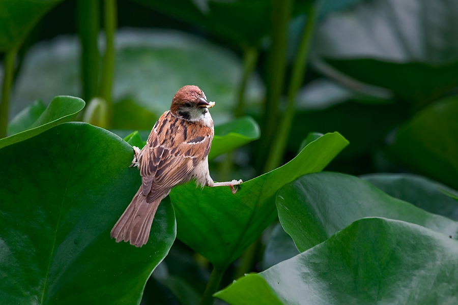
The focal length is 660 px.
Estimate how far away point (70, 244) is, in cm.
41.3
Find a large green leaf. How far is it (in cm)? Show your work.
Position in the image: (139, 74)
Endpoints: (19, 74), (259, 78)
Apparent size = sqrt((259 - 19)**2 + (78 - 74)**2) = 240 px
Real size ~ 33.9 cm
Depth = focal length * real size / apparent size = 660 * 33.9 / 240 = 93.2 cm
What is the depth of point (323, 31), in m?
0.838
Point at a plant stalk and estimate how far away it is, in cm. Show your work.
Position in the image: (291, 93)
Endpoints: (272, 169), (314, 6)
Apparent size = sqrt((314 - 272)**2 + (169 - 6)**2) = 168 px
Real size ~ 18.1 cm
Depth = focal length * real size / apparent size = 660 * 18.1 / 168 = 71.1 cm
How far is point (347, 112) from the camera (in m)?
0.767
